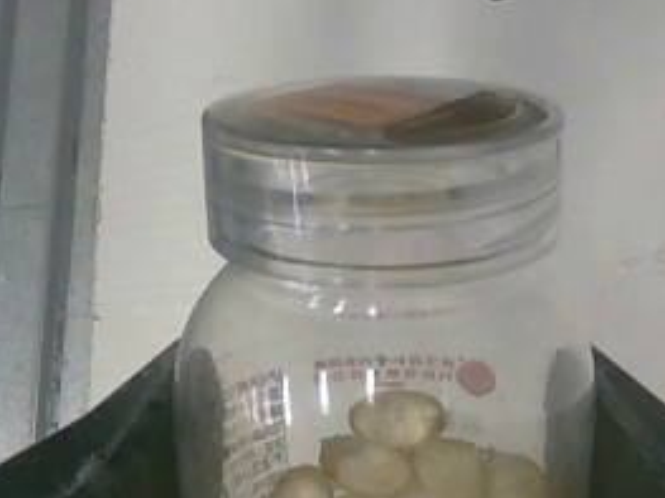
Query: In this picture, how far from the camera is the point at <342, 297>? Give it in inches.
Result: It's roughly 3.8 inches from the lens.
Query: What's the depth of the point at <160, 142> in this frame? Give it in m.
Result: Its depth is about 0.372 metres.
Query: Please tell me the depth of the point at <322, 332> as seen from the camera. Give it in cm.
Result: The point at <322, 332> sits about 9.7 centimetres away.
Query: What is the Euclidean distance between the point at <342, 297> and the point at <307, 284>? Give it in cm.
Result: approx 0.4 centimetres
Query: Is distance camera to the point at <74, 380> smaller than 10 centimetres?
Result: no
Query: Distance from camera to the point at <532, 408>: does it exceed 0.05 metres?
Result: yes
